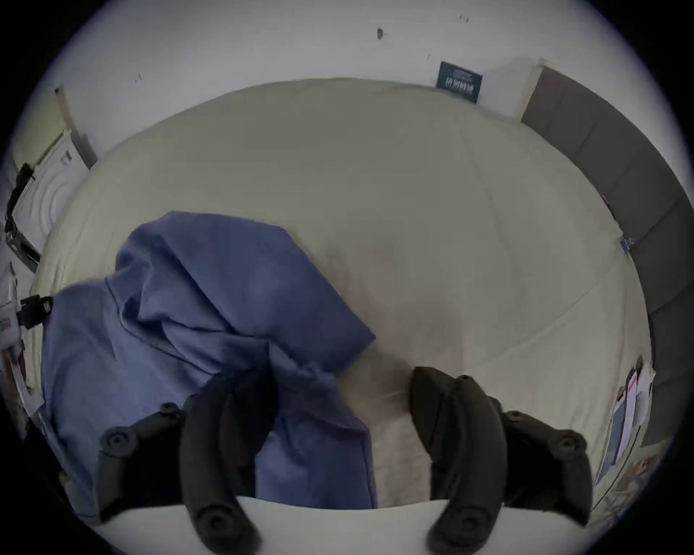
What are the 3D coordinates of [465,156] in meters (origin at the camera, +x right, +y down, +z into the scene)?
(0.140, -0.145, 0.190)

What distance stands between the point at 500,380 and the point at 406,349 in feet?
0.224

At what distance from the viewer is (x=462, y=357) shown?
100 mm

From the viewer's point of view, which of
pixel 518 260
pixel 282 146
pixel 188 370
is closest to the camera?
pixel 188 370

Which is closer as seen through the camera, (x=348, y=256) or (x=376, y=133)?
(x=348, y=256)

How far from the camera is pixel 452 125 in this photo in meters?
0.240

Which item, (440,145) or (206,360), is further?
(440,145)

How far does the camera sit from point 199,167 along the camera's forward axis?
0.565 ft

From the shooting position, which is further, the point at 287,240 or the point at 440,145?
the point at 440,145

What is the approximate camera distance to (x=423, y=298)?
115mm

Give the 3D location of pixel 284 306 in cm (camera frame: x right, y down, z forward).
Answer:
(-3.4, 1.6, 10.8)

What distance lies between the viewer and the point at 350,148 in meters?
0.180

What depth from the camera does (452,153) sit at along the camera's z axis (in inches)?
7.49

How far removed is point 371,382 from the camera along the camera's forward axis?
98mm

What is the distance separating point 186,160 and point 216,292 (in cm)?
22.6

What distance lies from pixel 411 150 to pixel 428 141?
4.6cm

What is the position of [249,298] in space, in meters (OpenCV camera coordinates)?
(-0.056, 0.012, 0.109)

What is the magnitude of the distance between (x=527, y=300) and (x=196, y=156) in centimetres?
38.0

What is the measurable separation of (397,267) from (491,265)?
75 mm

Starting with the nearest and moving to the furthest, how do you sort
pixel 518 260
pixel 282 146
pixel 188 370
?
pixel 188 370
pixel 518 260
pixel 282 146

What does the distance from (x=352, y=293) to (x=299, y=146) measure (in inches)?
6.67

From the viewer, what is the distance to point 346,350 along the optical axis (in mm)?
109

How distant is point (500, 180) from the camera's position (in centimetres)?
17.4
